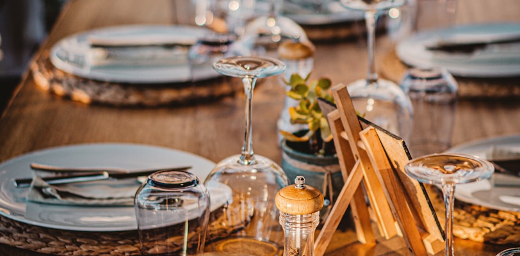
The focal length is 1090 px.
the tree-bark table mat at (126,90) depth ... 159 centimetres
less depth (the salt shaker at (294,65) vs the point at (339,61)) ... the salt shaker at (294,65)
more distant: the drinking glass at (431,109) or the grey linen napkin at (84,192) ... the drinking glass
